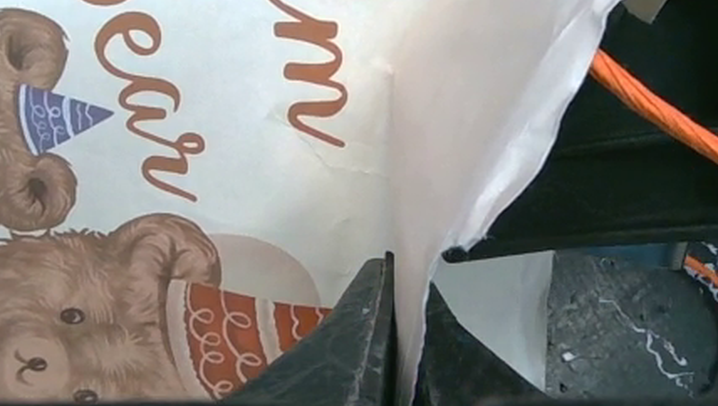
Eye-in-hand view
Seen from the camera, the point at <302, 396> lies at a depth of 7.9 cm.
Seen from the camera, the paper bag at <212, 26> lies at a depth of 14.1 cm.
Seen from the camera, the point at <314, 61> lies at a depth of 14.0 cm.
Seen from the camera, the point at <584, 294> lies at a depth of 30.5 cm.
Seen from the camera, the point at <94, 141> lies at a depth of 14.9 cm.
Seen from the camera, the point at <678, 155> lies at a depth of 16.1 cm.
